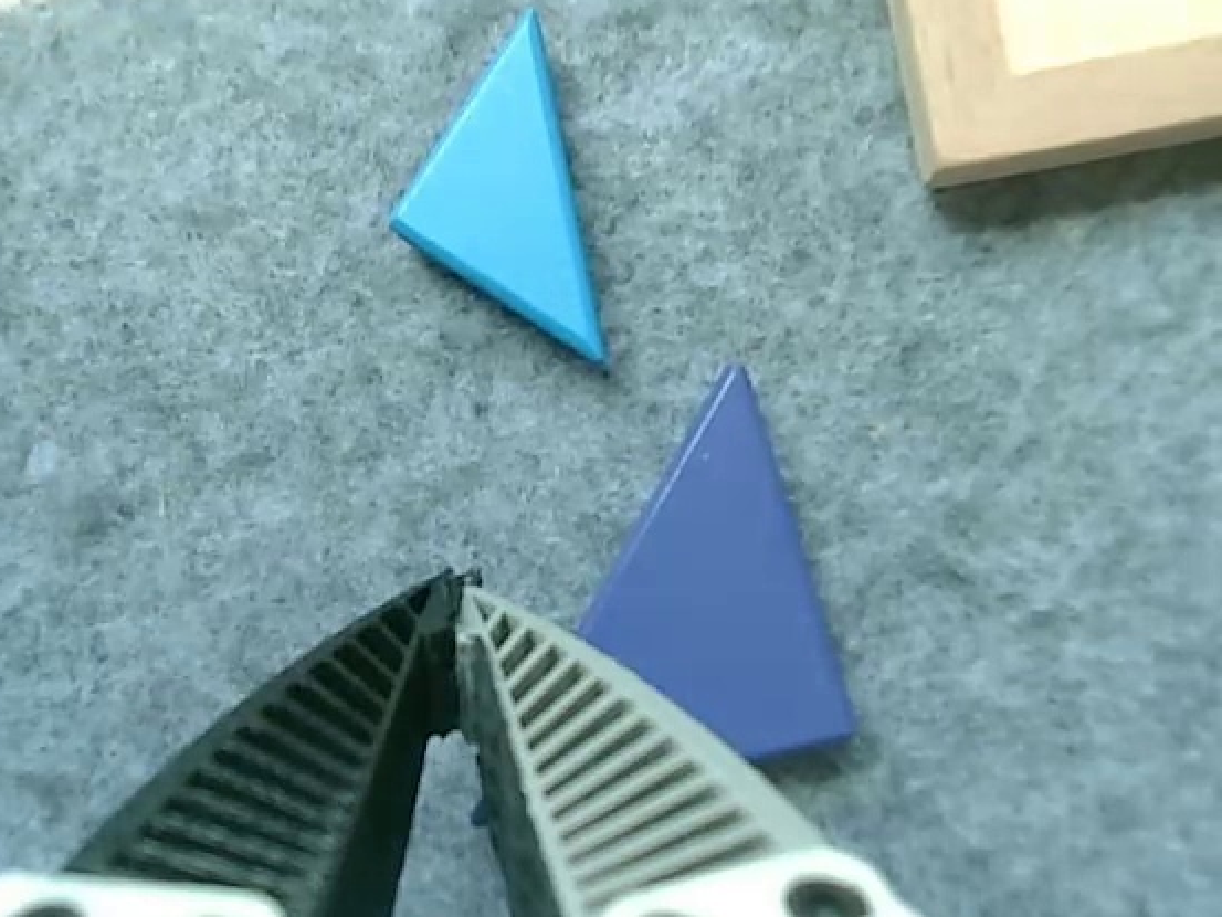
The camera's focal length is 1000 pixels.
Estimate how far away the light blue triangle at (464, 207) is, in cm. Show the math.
Real size ≈ 2.4 cm
Opposite edges: (393, 221), (573, 186)
Apparent size = √((573 − 393)² + (221 − 186)²) = 183 px
Depth = focal length × real size / apparent size = 1000 × 2.4 / 183 = 13.1 cm
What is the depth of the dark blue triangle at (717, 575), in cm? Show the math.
Real size ≈ 2.7 cm
Opposite edges: (585, 617), (804, 548)
Apparent size = √((804 − 585)² + (617 − 548)²) = 230 px
Depth = focal length × real size / apparent size = 1000 × 2.7 / 230 = 11.7 cm
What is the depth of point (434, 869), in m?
0.133
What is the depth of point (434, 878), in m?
0.133
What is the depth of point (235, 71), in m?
0.147
